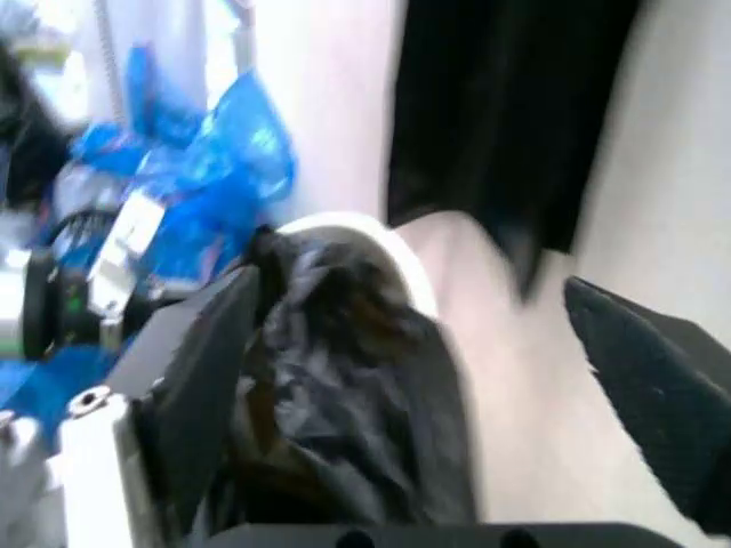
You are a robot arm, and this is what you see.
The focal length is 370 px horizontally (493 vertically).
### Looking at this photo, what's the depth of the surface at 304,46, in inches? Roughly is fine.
25 in

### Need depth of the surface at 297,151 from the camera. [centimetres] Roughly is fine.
71 cm

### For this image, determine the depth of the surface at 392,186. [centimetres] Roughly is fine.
49 cm

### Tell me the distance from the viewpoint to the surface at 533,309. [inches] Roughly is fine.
17 in

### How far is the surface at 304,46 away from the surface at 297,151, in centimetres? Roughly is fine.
14 cm

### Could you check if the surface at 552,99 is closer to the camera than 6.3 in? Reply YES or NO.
NO

